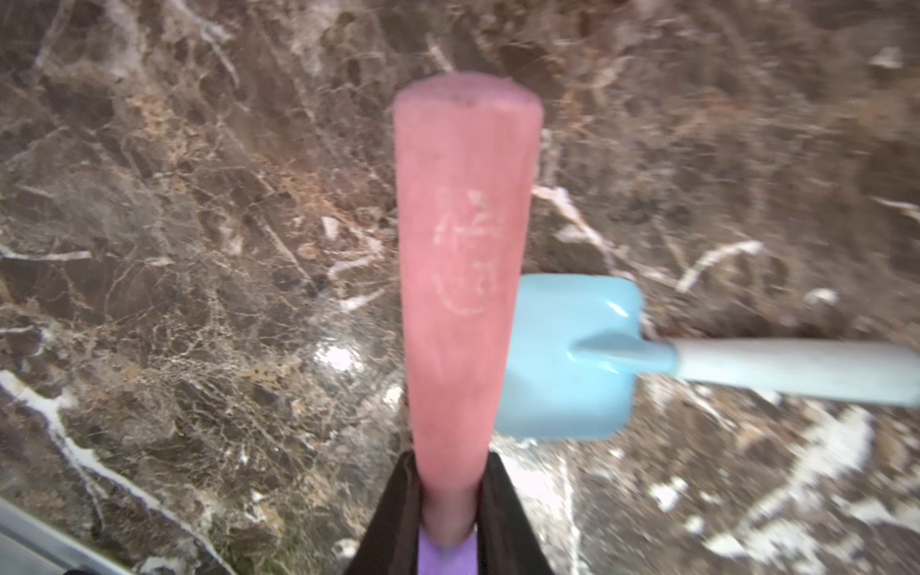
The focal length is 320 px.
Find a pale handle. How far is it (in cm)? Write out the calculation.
Position in the image: (736, 366)
Endpoints: (793, 393), (797, 339)
Apparent size = √((797 - 793)² + (393 - 339)²) = 54 px
Real size ≈ 2.2 cm
Depth = focal length × real size / apparent size = 320 × 2.2 / 54 = 13.0 cm
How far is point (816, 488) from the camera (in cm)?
17.1
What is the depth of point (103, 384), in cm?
16.4
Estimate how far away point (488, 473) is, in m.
0.080
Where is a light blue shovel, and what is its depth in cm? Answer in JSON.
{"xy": [580, 352], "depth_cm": 15.4}
